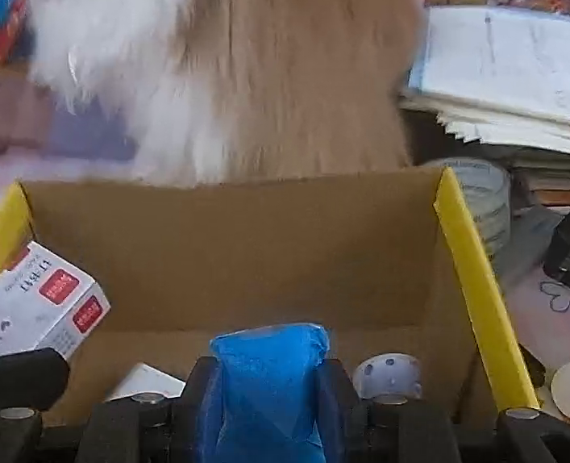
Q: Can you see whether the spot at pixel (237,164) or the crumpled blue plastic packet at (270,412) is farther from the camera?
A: The spot at pixel (237,164)
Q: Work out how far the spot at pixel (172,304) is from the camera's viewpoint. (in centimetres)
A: 37.2 cm
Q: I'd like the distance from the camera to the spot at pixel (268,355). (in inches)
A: 5.8 in
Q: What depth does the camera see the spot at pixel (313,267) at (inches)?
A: 13.8 in
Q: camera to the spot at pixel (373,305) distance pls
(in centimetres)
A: 36.9 cm
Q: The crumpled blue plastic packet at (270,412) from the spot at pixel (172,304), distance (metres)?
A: 0.242 m
